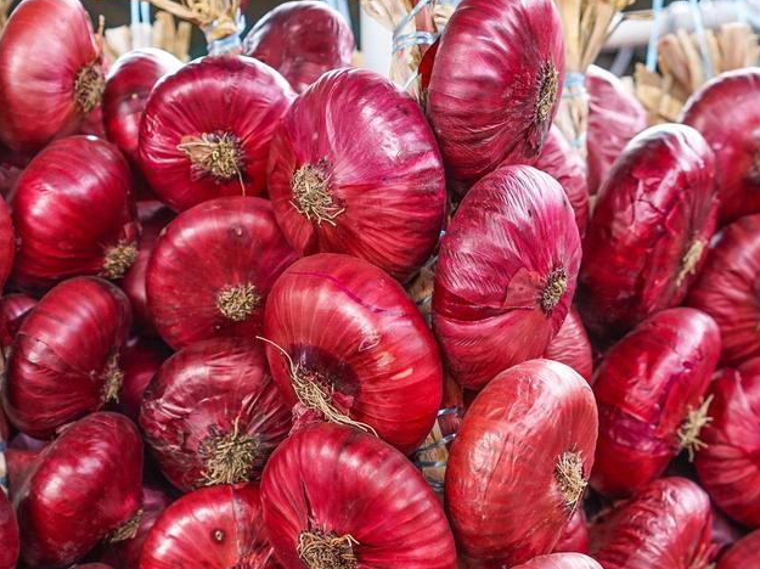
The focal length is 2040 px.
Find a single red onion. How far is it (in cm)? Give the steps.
Pixel: (505, 272)
Opposite edges: (471, 389), (535, 168)
Size in the image = √((535 - 471)² + (389 - 168)²) = 230 px
Real size ≈ 9.4 cm
Depth = focal length × real size / size in the image = 2040 × 9.4 / 230 = 83.4 cm
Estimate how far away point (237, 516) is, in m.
0.902
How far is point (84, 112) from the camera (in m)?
0.949
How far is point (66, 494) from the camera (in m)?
0.902
